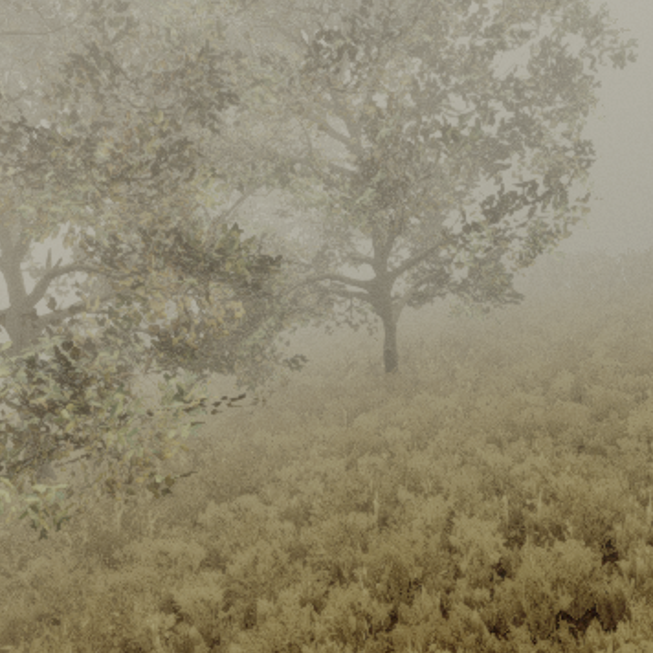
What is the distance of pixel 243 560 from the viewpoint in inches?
241

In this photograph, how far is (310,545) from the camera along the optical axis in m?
6.94

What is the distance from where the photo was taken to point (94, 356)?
367 inches

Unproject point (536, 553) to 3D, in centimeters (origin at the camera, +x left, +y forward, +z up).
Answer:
(-204, 560, -217)

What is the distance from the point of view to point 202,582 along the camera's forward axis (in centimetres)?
629

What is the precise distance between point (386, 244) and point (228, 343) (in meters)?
4.15

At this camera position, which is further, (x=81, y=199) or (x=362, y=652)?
(x=81, y=199)

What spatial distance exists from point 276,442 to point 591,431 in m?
4.98

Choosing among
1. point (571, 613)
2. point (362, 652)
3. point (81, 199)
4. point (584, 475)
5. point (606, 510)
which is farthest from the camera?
point (81, 199)

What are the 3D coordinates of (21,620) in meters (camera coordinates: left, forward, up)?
(2.91, 5.99, -2.82)

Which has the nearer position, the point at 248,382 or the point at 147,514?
the point at 147,514

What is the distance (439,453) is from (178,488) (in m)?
3.83

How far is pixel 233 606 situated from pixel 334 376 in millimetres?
9931

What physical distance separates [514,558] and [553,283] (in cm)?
2707

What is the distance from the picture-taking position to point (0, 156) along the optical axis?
6942 millimetres

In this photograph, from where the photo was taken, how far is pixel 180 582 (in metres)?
6.50

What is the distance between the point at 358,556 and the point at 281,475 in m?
2.99

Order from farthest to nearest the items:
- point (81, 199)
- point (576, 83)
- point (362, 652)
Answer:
point (576, 83)
point (81, 199)
point (362, 652)

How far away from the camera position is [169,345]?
332 inches

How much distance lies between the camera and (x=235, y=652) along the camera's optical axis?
198 inches

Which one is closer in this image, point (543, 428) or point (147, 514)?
point (147, 514)

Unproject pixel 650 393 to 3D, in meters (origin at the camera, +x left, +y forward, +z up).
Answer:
(-5.50, 9.61, -1.13)

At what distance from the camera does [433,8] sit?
35.0 ft
